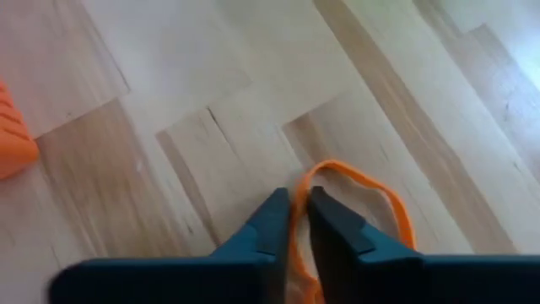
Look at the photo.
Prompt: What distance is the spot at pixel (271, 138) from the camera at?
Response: 4.4 in

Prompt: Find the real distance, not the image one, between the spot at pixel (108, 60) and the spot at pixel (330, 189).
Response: 4.1 in

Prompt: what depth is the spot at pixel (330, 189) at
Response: 4.3 in

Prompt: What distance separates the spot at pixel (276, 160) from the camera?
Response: 4.3 in

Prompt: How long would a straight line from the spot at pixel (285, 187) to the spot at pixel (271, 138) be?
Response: 0.8 in

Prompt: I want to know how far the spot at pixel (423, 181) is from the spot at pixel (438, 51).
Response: 2.4 in

